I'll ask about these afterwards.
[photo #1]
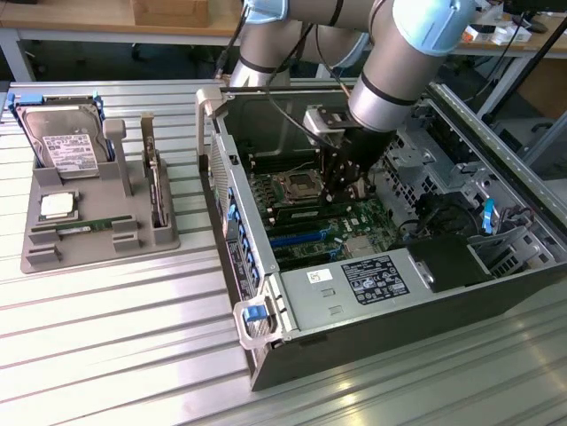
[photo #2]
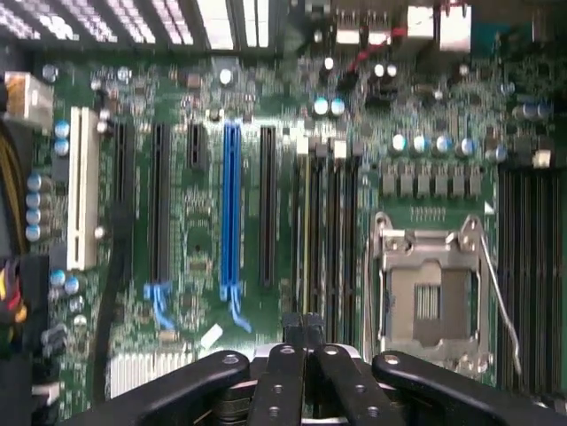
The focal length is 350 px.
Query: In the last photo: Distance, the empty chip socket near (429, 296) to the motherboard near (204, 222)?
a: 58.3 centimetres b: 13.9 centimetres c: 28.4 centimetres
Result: b
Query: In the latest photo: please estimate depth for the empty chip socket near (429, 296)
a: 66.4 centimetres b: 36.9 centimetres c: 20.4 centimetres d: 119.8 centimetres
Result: c
